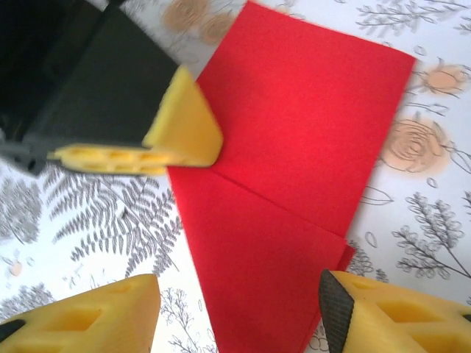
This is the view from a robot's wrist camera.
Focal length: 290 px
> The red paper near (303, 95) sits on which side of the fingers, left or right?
right
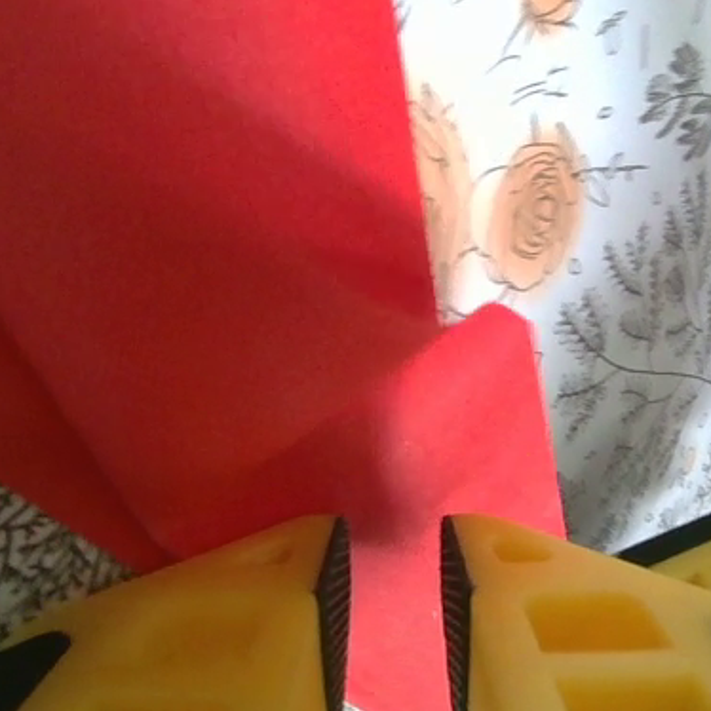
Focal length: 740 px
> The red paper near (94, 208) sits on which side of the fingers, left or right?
left
